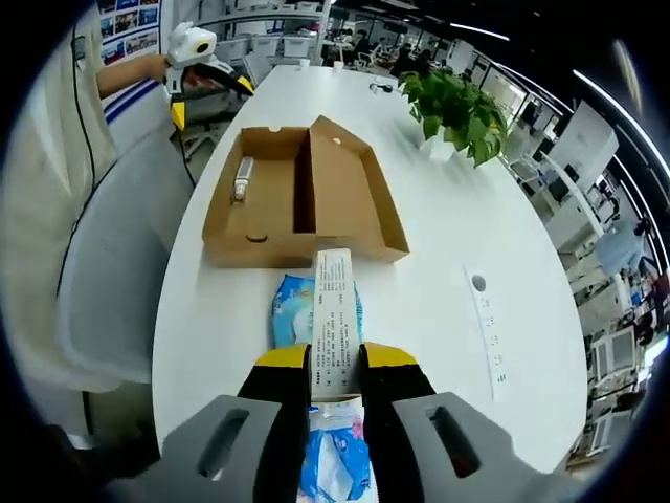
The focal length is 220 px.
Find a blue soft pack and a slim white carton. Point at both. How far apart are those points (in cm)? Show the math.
Blue soft pack: at (295, 311), depth ≈ 26.7 cm
Slim white carton: at (335, 320), depth ≈ 12.6 cm
Difference across the image ≈ 6.3 cm
Depth difference = 26.7 - 12.6 = 14.1 cm
Distance = √(difference across the image² + depth difference²) = √(6.3² + 14.1²) = 15.4 cm
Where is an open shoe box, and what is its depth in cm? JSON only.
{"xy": [298, 199], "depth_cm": 42.0}
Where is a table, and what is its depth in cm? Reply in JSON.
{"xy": [440, 262], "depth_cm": 39.9}
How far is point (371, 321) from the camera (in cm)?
31.7
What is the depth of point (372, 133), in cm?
63.8
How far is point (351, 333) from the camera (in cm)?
11.8
